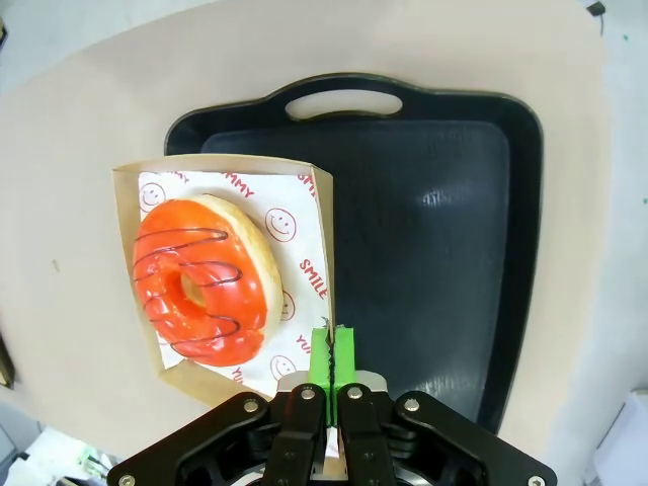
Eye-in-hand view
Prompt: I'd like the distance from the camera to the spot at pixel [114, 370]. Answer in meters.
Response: 0.41m.

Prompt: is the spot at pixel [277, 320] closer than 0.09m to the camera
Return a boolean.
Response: False

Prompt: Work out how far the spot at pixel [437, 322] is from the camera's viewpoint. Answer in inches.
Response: 12in.

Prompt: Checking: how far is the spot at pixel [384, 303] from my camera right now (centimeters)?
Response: 30cm.

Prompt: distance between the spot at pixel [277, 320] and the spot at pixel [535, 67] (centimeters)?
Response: 26cm.

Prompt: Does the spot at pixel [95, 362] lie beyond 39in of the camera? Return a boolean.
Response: False

